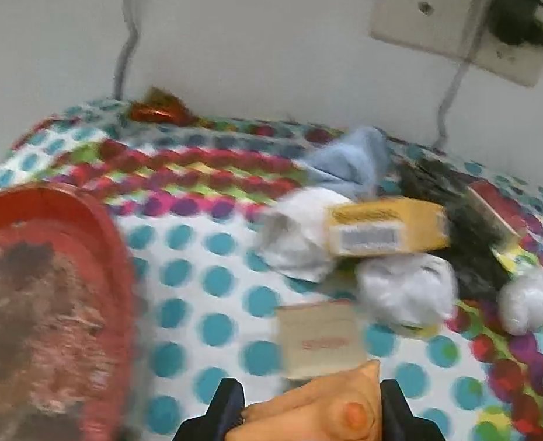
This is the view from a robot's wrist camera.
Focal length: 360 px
Depth-wise, of pixel (347, 115) and pixel (152, 286), the nearer is pixel (152, 286).
Of the pair pixel (213, 178) and pixel (380, 440), the one farther out is pixel (213, 178).
Along the camera's viewing axis, pixel (440, 65) is 30.1 centimeters out.
A string stretched from pixel (257, 350) to pixel (440, 65) would measure 30.4 centimeters.
The depth at pixel (219, 323) is 22.4 centimeters.
